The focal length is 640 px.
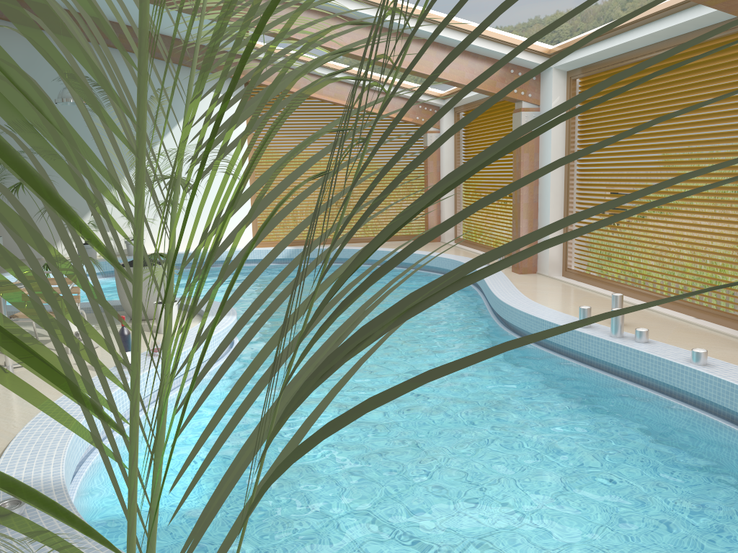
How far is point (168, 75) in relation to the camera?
44.3ft

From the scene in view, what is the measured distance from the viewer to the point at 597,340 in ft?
19.4

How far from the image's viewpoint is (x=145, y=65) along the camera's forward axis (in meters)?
0.29

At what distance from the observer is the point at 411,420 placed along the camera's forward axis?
4.90m

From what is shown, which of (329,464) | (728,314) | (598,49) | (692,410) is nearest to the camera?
(329,464)

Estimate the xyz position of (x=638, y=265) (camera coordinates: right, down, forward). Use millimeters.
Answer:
(7026, -291, 16637)

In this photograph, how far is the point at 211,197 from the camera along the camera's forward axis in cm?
1404

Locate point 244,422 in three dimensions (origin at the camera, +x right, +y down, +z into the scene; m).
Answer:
(-0.96, 1.13, 4.96)

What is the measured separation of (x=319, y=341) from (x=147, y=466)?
323cm

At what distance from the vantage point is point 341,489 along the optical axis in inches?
152

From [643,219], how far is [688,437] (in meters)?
4.20

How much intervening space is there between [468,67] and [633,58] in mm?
2433

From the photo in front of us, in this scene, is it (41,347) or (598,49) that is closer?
(41,347)

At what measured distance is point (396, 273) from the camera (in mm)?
12091

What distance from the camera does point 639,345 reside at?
559cm

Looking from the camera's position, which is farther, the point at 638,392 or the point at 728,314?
the point at 728,314

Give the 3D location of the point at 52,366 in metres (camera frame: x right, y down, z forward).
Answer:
(-0.15, 0.04, 0.31)

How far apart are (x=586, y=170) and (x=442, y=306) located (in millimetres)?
2930

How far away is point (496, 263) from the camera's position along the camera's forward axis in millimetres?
234

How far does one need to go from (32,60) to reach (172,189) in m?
14.9

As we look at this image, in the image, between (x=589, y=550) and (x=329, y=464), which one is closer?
(x=589, y=550)

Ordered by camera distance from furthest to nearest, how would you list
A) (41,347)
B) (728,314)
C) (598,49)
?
1. (598,49)
2. (728,314)
3. (41,347)

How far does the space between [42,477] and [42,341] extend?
3.61m
